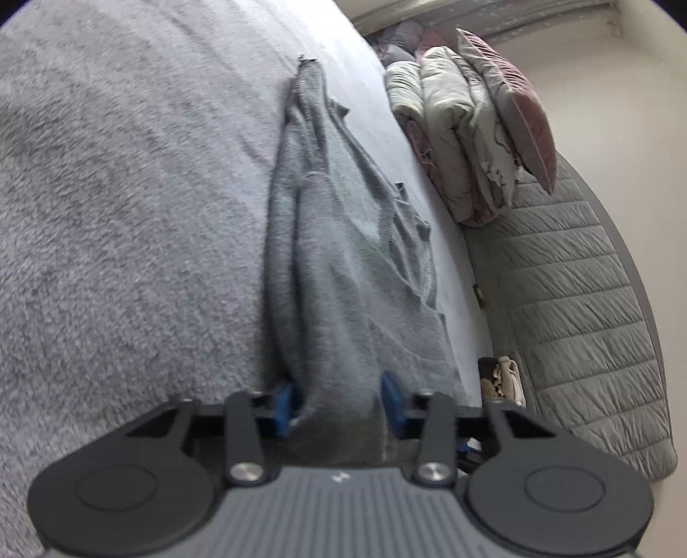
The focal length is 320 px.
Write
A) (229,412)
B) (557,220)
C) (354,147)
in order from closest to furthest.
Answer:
(229,412), (354,147), (557,220)

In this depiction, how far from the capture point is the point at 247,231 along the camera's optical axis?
15.2 cm

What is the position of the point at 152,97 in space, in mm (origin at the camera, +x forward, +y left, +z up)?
(110, 90, 98)

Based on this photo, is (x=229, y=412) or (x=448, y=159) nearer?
(x=229, y=412)

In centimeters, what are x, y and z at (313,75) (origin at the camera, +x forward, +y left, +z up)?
(24.3, 2.6, 20.9)

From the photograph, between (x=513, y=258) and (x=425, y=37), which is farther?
(x=425, y=37)

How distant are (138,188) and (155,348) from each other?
0.202 ft

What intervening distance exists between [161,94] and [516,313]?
103.7 cm

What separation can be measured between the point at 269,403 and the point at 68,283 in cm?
7.6

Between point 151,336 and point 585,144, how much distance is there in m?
1.809

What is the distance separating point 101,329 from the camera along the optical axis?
0.259 feet

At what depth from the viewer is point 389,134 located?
591 millimetres

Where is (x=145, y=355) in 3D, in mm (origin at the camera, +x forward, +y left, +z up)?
(91, 64, -18)

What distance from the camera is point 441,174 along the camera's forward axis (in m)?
0.885

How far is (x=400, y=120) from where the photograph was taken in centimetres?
78.4

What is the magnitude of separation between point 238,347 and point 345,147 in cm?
24.7

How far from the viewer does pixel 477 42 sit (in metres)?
0.814

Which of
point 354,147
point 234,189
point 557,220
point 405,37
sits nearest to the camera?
point 234,189

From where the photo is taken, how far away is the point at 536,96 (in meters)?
0.662

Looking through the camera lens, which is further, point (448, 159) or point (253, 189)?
point (448, 159)

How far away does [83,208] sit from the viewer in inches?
3.09

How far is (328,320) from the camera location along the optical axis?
146mm

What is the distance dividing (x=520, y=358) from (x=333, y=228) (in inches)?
33.54
